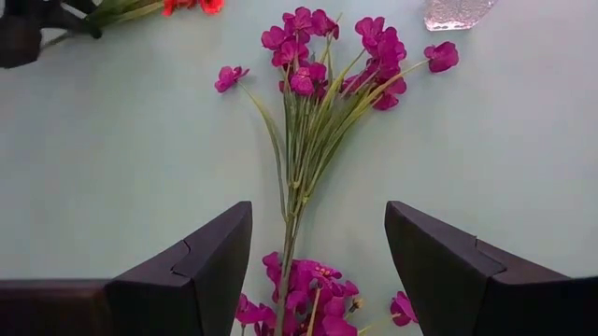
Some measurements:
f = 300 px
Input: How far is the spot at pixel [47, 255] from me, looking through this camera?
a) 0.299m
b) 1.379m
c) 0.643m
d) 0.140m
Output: a)
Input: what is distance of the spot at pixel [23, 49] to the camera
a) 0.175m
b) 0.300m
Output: b)
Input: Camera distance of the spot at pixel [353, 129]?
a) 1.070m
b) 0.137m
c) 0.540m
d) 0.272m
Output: d)
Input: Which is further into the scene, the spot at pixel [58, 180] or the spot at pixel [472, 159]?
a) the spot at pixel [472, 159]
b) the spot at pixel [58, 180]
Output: b)
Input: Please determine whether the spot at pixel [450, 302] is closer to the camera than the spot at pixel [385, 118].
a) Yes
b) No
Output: a)
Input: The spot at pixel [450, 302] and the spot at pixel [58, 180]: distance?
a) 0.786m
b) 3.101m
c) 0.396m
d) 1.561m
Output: c)
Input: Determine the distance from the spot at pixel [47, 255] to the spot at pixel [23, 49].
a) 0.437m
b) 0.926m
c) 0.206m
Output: c)
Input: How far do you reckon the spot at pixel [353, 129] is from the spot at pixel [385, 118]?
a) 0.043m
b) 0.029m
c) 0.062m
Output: b)
